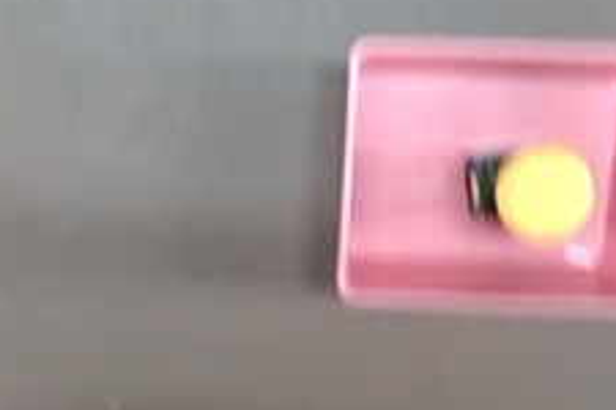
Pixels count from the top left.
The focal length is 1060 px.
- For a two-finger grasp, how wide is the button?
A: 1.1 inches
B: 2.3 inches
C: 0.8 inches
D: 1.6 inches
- D
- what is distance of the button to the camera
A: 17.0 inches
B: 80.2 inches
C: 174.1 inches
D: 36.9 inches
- A
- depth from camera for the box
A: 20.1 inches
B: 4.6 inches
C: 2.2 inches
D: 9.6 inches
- A
